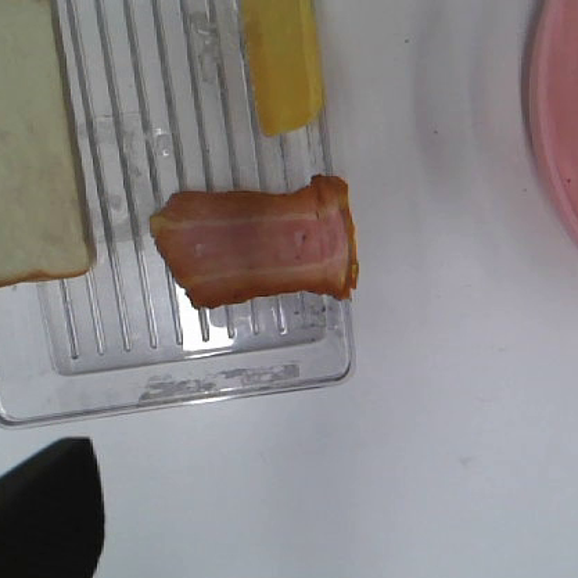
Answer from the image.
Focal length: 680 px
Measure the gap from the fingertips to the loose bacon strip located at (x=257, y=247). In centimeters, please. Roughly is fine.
18 cm
